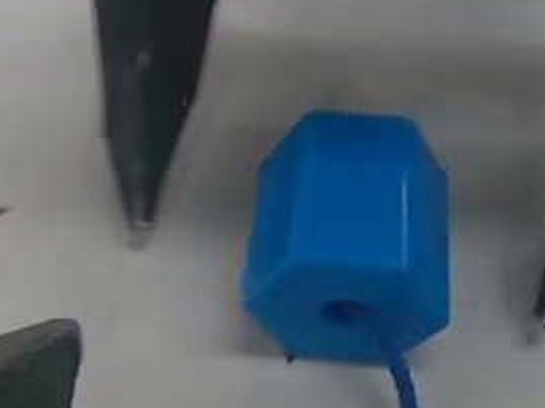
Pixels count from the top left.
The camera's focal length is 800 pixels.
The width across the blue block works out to 1.2in.
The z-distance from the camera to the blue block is 4.6in.
